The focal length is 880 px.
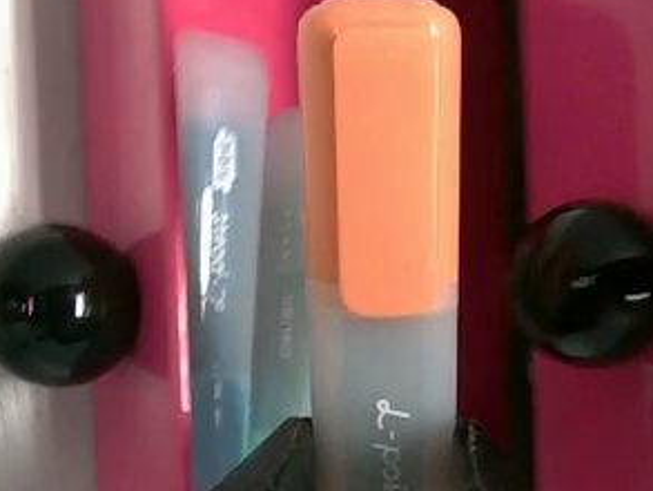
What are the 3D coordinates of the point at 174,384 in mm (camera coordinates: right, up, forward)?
(-27, -25, 160)

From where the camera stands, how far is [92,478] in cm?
19.3

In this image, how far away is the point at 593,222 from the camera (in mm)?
147

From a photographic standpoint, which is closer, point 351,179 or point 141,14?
point 351,179

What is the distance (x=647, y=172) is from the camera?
157 mm

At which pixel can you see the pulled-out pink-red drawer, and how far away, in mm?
(132, 130), 173 mm

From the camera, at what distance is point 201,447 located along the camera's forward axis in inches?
6.77

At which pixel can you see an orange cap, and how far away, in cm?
(377, 242), 12.3 cm

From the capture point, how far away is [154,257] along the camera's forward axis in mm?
165

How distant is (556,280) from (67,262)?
85mm

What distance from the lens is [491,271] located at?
193mm

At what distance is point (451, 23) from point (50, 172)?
10.7 centimetres

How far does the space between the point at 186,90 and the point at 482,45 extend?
6.7cm

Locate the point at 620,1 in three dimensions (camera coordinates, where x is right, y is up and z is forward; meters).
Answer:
(0.056, 0.046, 0.165)

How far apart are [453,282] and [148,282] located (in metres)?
0.065

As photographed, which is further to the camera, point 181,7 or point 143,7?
point 181,7

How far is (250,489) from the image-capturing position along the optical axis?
0.108 meters

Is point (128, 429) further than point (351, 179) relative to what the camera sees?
Yes

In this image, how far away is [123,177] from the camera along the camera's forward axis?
0.178 m
